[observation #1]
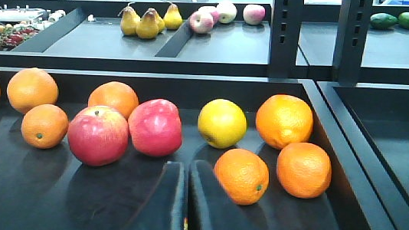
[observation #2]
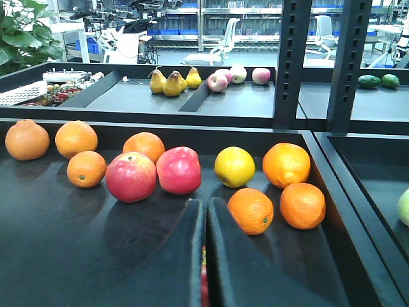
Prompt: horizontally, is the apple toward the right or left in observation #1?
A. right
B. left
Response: B

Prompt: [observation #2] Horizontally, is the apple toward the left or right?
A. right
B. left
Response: B

